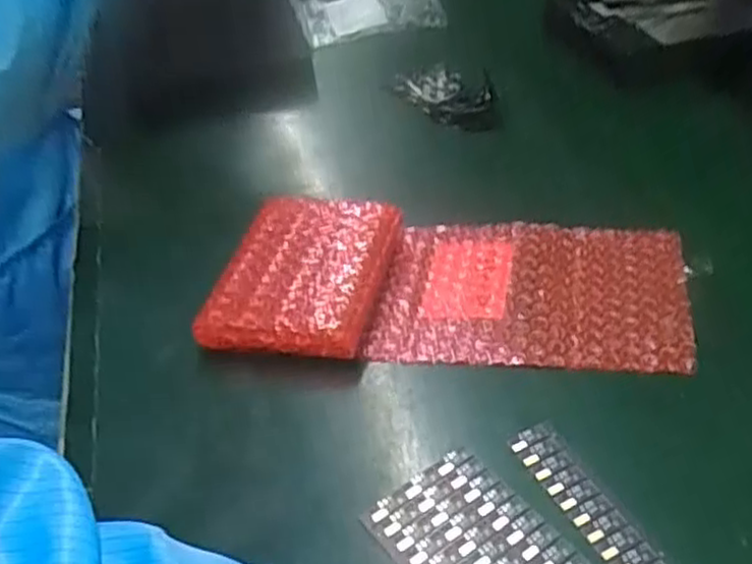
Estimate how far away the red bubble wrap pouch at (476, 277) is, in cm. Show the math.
Edges: (212, 287), (692, 312)
Real size ≈ 28.6 cm
Size in the image = √((692 - 212)² + (312 - 287)²) = 481 px
Focal length ≈ 750 px
Distance = focal length · real size / size in the image = 750 · 28.6 / 481 = 44.6 cm
